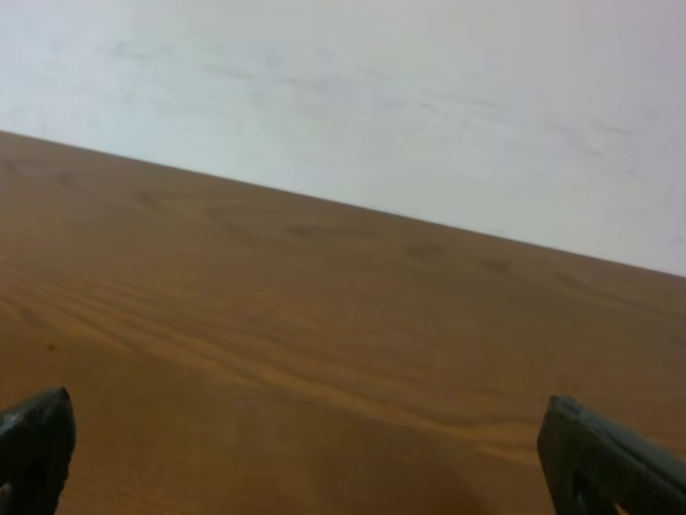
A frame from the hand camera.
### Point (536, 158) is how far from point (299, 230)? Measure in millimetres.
Best guess: 285 millimetres.

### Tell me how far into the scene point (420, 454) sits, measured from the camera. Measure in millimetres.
303 millimetres or so.

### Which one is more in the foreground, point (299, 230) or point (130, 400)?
Point (130, 400) is in front.

